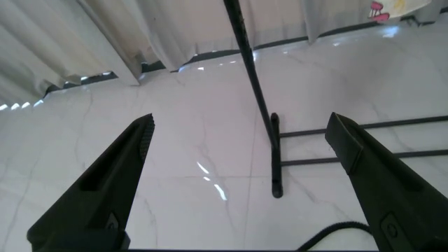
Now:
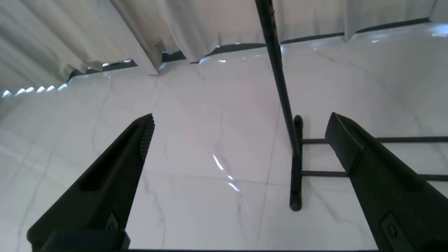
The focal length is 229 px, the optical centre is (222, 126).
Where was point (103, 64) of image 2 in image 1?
[81, 78]
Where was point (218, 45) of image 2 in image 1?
[196, 54]
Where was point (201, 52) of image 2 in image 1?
[179, 60]
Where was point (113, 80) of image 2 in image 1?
[92, 93]
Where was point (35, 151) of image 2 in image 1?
[13, 170]
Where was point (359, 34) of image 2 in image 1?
[322, 38]
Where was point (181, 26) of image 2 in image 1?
[159, 37]
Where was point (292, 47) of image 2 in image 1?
[264, 52]
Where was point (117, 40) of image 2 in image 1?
[96, 53]
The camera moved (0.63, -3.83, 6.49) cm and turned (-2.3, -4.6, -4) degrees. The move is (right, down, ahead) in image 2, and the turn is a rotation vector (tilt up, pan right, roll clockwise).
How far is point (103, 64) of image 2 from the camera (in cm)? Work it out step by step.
Match in image 1: (81, 78)
Lens distortion: small
Corrected for the turn = (81, 78) rotated by (2.3, 4.6, 4) degrees = (108, 62)
Shift in x = 108 - 103 = 5 px, too small to triangulate
Depth: about 191.2 cm
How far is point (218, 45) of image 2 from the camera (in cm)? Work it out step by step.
Match in image 1: (196, 54)
Lens distortion: small
Corrected for the turn = (196, 54) rotated by (2.3, 4.6, 4) degrees = (220, 43)
Shift in x = 220 - 218 = 2 px, too small to triangulate
Depth: about 150.7 cm
